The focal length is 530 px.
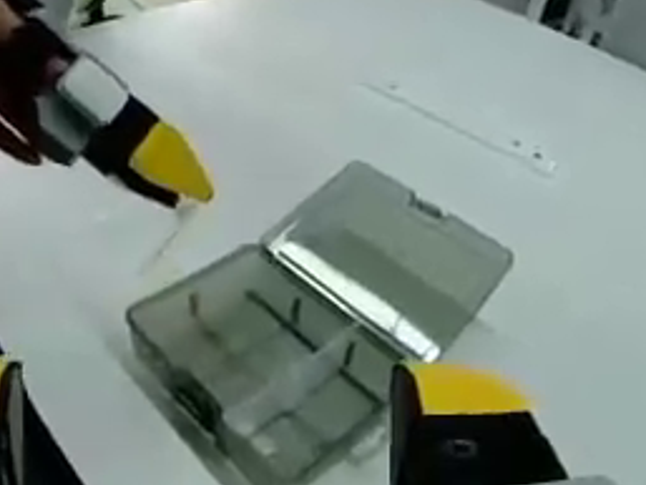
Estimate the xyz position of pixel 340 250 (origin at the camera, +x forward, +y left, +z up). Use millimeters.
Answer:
(416, -14, -6)

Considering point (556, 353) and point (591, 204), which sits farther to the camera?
point (591, 204)

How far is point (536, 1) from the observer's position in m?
1.983

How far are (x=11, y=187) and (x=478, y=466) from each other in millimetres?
528

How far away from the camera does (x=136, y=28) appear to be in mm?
830

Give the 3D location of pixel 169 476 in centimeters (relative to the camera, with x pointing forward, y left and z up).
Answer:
(30.3, 8.6, -15.1)

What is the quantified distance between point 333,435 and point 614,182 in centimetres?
51.1

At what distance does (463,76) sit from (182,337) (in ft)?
2.077

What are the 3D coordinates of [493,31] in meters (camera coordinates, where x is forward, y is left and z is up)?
(1.017, -0.379, 0.416)

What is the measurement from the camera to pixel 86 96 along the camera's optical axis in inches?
8.78

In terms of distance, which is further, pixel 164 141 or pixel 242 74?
pixel 242 74

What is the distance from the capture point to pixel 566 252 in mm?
515

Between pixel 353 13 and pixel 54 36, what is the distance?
0.874 m

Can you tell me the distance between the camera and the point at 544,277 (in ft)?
1.586

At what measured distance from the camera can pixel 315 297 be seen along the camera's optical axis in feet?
1.255

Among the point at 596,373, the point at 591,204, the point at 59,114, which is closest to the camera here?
the point at 59,114

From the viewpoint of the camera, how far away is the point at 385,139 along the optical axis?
2.089 ft

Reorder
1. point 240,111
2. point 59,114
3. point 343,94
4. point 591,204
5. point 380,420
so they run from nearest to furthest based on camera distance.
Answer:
point 59,114, point 380,420, point 591,204, point 240,111, point 343,94

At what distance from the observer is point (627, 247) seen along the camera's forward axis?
53.2 cm

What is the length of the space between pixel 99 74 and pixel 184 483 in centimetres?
24.7

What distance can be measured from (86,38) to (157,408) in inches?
27.18

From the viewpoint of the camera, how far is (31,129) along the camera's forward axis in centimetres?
25.1

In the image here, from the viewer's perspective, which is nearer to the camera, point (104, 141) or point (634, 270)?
point (104, 141)
